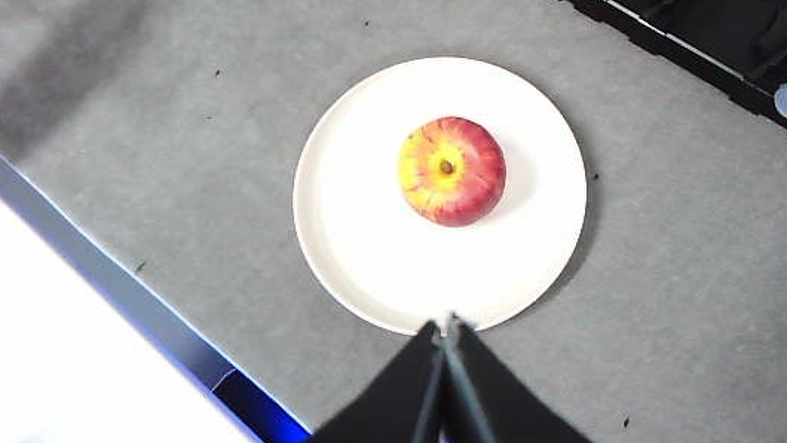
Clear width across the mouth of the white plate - 18cm
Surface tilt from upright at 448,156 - 77°
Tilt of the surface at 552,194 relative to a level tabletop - 23°
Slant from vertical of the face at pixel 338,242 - 74°
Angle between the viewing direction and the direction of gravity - 19°
